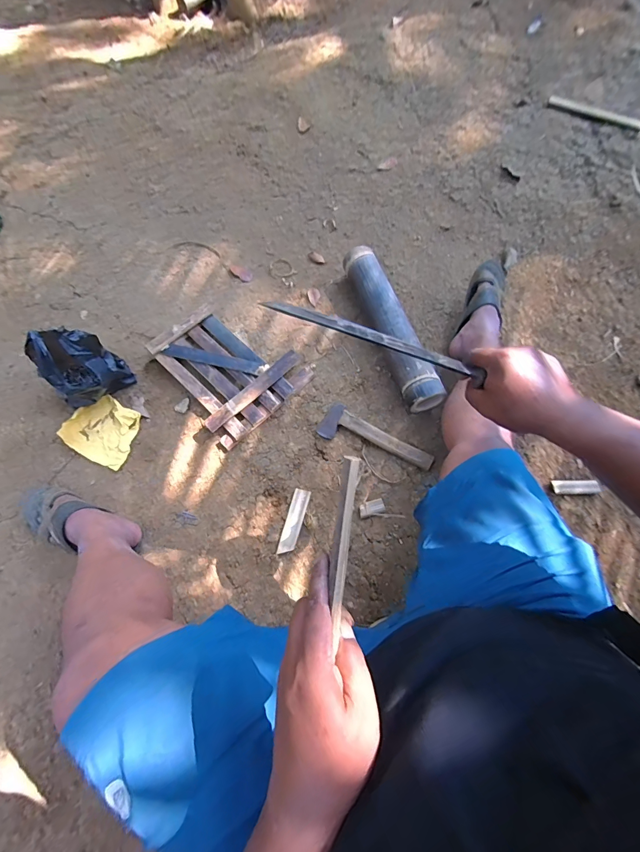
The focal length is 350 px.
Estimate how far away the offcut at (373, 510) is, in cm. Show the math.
Endpoints: (358, 512), (384, 505)
Physical span ≈ 6.0 cm
Span in the image = √((384 − 358)² + (512 − 505)²) = 27 px
Depth = focal length × physical span / span in the image = 350 × 6.0 / 27 = 77.8 cm
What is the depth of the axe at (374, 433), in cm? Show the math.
Endpoints: (327, 413), (428, 470)
Physical span ≈ 27.7 cm
Span in the image = √((428 − 327)² + (470 − 413)²) = 116 px
Depth = focal length × physical span / span in the image = 350 × 27.7 / 116 = 83.6 cm
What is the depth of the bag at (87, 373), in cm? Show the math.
Endpoints: (30, 331), (98, 400)
Physical span ≈ 22.2 cm
Span in the image = √((98 − 30)² + (400 − 331)²) = 97 px
Depth = focal length × physical span / span in the image = 350 × 22.2 / 97 = 80.1 cm
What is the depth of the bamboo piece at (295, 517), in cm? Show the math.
Endpoints: (303, 489), (283, 554)
Physical span ≈ 15.1 cm
Span in the image = √((303 − 283)² + (554 − 489)²) = 68 px
Depth = focal length × physical span / span in the image = 350 × 15.1 / 68 = 77.7 cm
